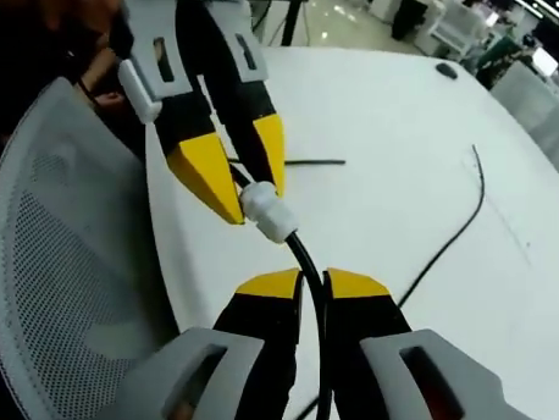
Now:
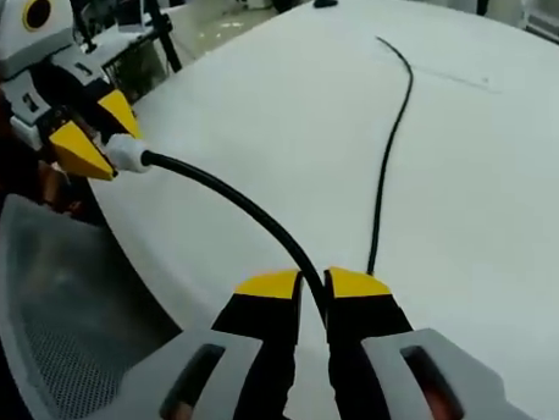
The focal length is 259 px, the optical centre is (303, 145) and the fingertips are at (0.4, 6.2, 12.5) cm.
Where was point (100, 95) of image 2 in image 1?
[257, 111]
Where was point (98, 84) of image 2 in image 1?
[257, 89]
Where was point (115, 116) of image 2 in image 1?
[267, 154]
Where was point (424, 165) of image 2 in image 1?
[445, 295]
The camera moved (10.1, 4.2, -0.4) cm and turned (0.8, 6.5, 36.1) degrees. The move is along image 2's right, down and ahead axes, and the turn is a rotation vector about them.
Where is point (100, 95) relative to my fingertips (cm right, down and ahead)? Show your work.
Same point in image 1: (257, 111)
Lens distortion: too large to triangulate
Depth ≈ 13.7 cm
Right of the camera ≈ -14.1 cm
Down from the camera ≈ -3.4 cm
Offset = (right, down, depth) - fingertips = (-14.1, -3.4, 13.7) - (0.4, 6.2, 12.5) = (-14.5, -9.6, 1.2) cm
Between the fingers? no
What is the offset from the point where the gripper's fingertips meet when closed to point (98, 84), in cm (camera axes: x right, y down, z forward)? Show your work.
Same point in image 1: (257, 89)
Lens distortion: too large to triangulate
Depth ≈ 14.2 cm
Right of the camera ≈ -15.1 cm
Down from the camera ≈ -4.4 cm
Offset = (right, down, depth) - fingertips = (-15.1, -4.4, 14.2) - (0.4, 6.2, 12.5) = (-15.5, -10.6, 1.7) cm
Between the fingers? no
